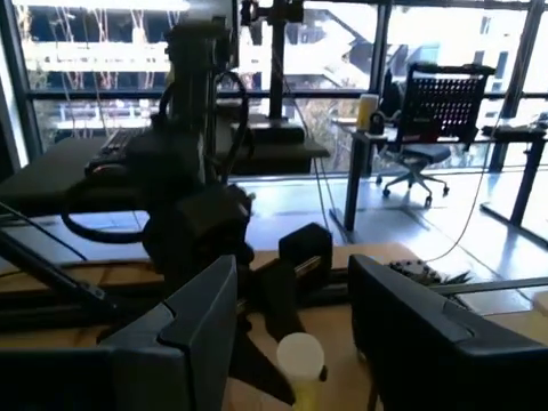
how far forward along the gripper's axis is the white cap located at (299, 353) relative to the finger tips Estimated 71 mm.
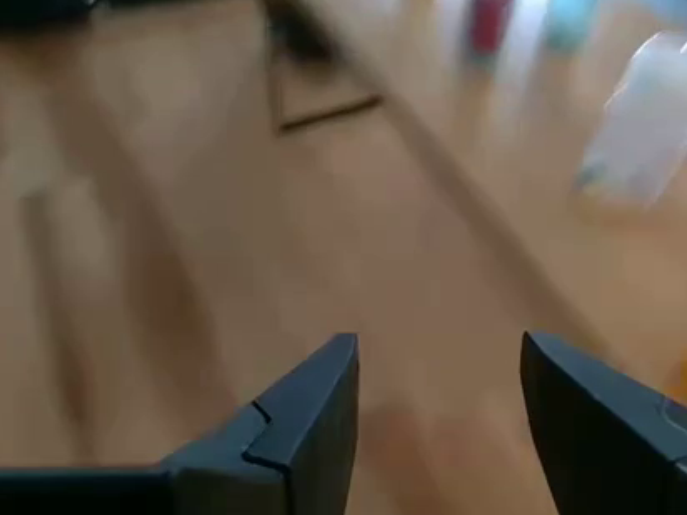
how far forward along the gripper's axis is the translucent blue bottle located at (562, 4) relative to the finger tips Estimated 207 mm.
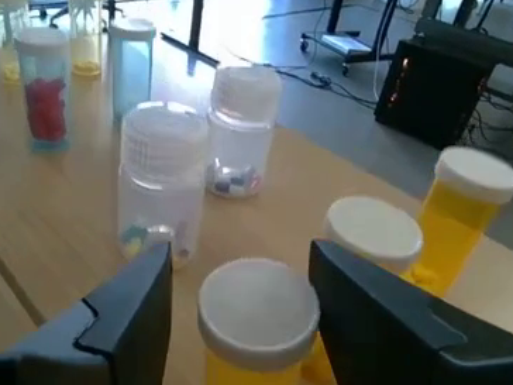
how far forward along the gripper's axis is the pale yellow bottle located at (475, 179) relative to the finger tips Estimated 49 mm.
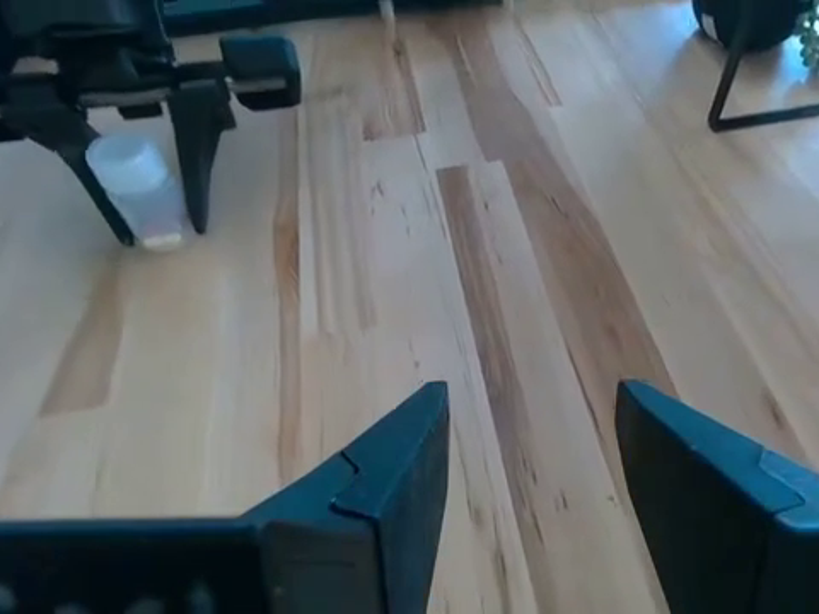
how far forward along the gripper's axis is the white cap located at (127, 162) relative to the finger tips Estimated 187 mm.
